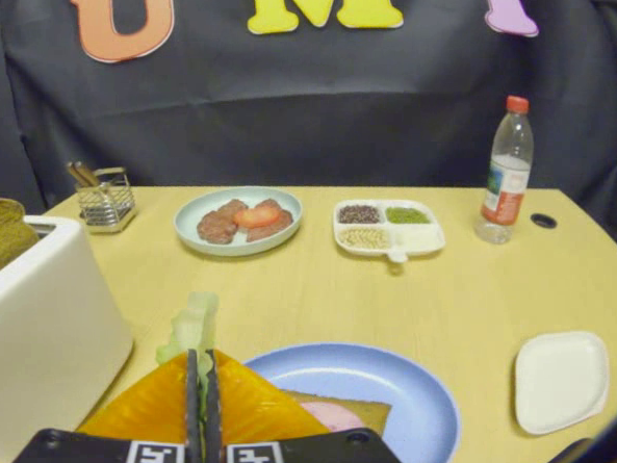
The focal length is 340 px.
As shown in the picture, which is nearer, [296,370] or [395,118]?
[296,370]

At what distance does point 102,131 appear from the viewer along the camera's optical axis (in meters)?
0.709

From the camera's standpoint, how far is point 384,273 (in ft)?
1.384

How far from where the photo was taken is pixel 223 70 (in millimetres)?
661

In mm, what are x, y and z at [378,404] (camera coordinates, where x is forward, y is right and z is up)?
(231, 67, -157)

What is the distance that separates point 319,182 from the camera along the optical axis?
796 millimetres

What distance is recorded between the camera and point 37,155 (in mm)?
715

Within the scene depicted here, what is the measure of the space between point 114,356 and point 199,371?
7.25 inches

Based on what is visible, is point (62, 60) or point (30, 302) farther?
point (62, 60)

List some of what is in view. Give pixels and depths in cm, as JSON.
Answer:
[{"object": "desk", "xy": [474, 292], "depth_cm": 37.7}]

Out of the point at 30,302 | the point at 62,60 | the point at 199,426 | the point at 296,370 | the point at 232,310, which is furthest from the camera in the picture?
the point at 62,60

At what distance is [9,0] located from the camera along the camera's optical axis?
416 mm

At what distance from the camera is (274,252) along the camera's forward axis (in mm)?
466

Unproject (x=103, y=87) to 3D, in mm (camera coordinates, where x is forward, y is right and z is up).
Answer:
(658, -498, 423)

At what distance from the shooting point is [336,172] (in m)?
0.782

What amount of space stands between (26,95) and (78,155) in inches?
11.23

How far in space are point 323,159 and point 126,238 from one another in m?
0.478

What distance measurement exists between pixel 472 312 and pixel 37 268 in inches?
16.35
